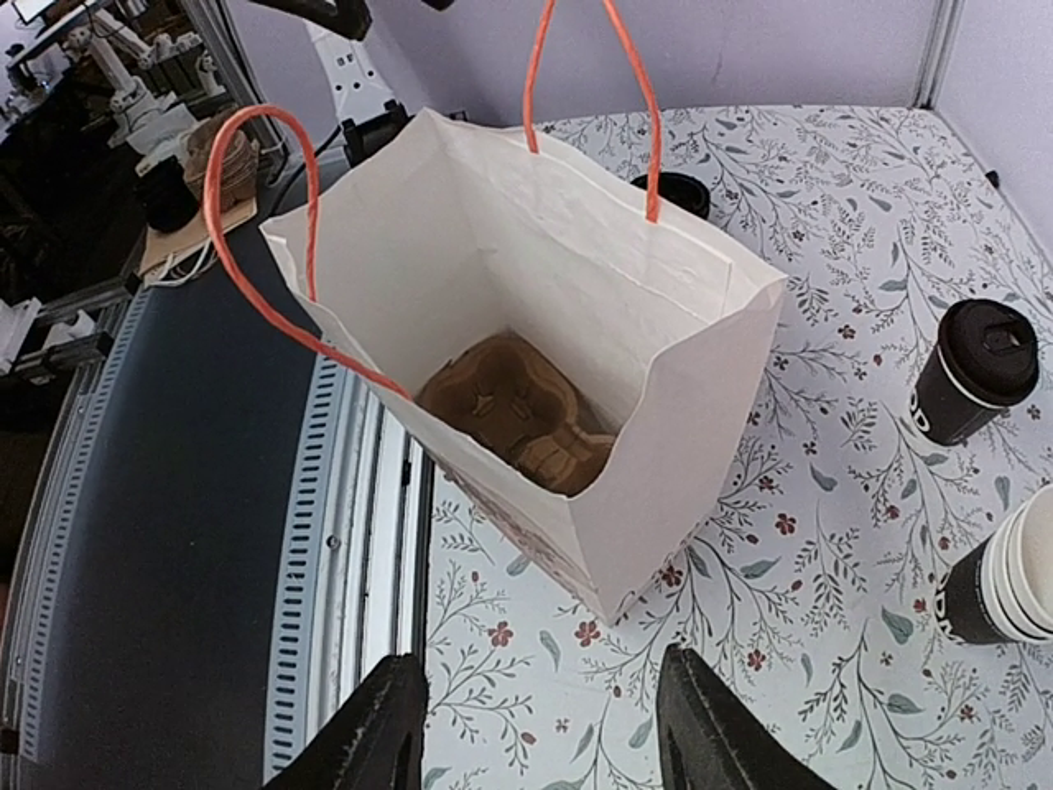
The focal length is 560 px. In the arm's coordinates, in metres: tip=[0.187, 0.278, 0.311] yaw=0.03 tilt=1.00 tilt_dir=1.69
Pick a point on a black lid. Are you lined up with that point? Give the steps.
Black lid: at (989, 344)
Spot straight below the gripper: (602, 693)
Error right in the picture: about 0.299 m
Error up in the picture: about 0.174 m
Picture right, in the arm's axes = (cos(yaw), sin(yaw)) = (cos(0.03), sin(0.03)) = (1.000, 0.030)
Picture up, in the arm's axes = (-sin(yaw), cos(yaw)) = (-0.030, 1.000)
Move = error right * picture right + error up * picture up = 0.299 * (1.000, 0.030) + 0.174 * (-0.030, 1.000) = (0.294, 0.183) m
Target = tip + move = (0.187, 0.278) + (0.294, 0.183) = (0.481, 0.461) m
Length of the move = sqrt(0.294^2 + 0.183^2) = 0.346 m
Lined up (within 0.02 m)? 0.346 >= 0.02, so no
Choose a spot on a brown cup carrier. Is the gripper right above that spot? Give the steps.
Brown cup carrier: at (499, 394)
Spot straight below the gripper: (602, 693)
Error right in the picture: about -0.066 m
Error up in the picture: about 0.235 m
Picture right, in the arm's axes = (cos(yaw), sin(yaw)) = (cos(0.03), sin(0.03)) = (1.000, 0.030)
Picture up, in the arm's axes = (-sin(yaw), cos(yaw)) = (-0.030, 1.000)
Move = error right * picture right + error up * picture up = -0.066 * (1.000, 0.030) + 0.235 * (-0.030, 1.000) = (-0.073, 0.233) m
Target = tip + move = (0.187, 0.278) + (-0.073, 0.233) = (0.114, 0.511) m
Length of the move = sqrt((-0.073)^2 + 0.233^2) = 0.244 m
Lined up (within 0.02 m)? 0.244 >= 0.02, so no
